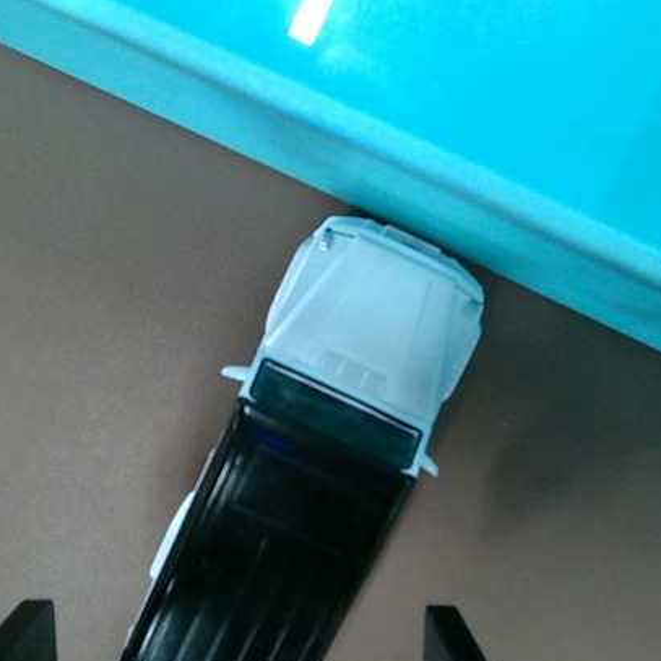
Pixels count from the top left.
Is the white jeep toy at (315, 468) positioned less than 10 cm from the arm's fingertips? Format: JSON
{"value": true}
